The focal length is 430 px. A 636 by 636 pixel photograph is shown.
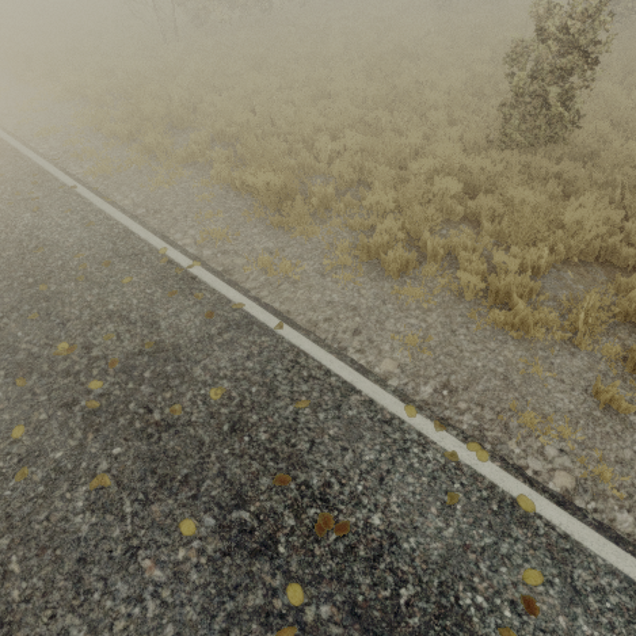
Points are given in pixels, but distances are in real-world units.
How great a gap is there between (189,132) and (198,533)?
9.47 metres

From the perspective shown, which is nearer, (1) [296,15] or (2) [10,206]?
(2) [10,206]

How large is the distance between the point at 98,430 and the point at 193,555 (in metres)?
1.64

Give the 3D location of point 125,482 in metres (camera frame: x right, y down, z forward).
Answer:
(-1.68, 1.44, 3.93)

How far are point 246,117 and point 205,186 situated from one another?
2362 millimetres

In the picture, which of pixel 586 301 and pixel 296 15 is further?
pixel 296 15

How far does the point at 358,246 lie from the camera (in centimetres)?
647

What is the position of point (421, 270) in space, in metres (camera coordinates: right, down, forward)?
(1.48, -0.68, 6.10)

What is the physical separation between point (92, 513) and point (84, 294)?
3132 mm

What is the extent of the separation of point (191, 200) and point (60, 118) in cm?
652

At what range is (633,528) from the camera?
3509 millimetres

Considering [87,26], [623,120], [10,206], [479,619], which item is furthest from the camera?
[87,26]

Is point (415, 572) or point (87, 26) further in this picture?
point (87, 26)

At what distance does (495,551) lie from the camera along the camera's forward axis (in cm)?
334

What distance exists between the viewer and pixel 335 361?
4850 millimetres

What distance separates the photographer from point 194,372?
4.82 metres

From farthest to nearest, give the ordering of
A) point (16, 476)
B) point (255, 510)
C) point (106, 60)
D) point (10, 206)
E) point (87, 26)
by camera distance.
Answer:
point (87, 26) → point (106, 60) → point (10, 206) → point (16, 476) → point (255, 510)

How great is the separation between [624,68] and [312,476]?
13.5m

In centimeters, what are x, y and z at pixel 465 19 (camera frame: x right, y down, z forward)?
(580, -1164, 1635)

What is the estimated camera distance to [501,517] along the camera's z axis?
11.5 ft

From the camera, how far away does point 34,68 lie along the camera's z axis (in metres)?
14.6

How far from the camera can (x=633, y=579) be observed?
3146mm

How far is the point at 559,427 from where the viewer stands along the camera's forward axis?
414 centimetres
